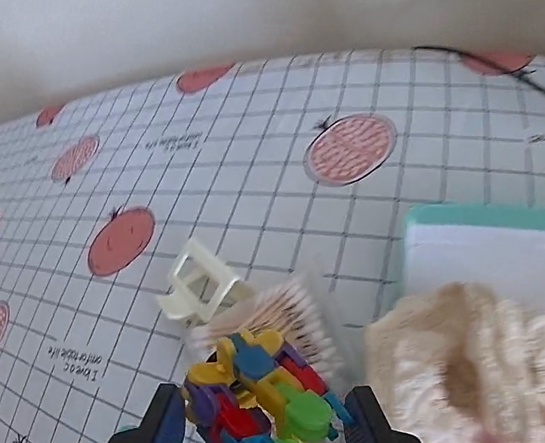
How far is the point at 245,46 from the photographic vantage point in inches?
19.23

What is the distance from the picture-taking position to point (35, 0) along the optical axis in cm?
49.0

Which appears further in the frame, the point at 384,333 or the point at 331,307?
the point at 331,307

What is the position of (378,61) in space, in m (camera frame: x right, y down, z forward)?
(0.092, -0.142, 0.349)

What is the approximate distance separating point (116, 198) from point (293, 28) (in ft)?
0.868

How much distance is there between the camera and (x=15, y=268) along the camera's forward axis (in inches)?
15.32

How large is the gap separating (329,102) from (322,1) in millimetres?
148

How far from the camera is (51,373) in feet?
0.954

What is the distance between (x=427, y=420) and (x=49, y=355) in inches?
11.49

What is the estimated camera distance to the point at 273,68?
1.306 feet

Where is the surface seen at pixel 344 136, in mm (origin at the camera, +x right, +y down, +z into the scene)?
(53, -64, 314)

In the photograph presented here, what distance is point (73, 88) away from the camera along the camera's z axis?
2.120 feet

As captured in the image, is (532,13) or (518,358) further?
(532,13)

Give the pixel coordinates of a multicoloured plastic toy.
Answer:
(263, 411)

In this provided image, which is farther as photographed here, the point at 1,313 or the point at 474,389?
the point at 1,313

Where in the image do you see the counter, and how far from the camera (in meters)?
(43,321), 0.327 meters

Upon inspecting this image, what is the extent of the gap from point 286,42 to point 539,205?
339 millimetres

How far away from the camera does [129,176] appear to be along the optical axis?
38.9 cm

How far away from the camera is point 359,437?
3.69 inches
